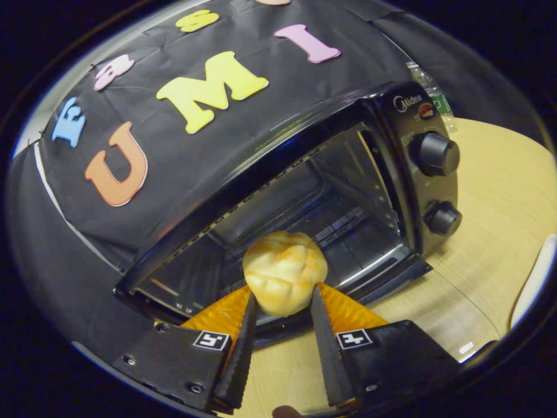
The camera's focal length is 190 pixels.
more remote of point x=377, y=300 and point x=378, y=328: Point x=377, y=300
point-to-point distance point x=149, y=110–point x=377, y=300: 33.7in
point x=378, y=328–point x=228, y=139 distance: 25.1in
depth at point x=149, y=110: 18.6in
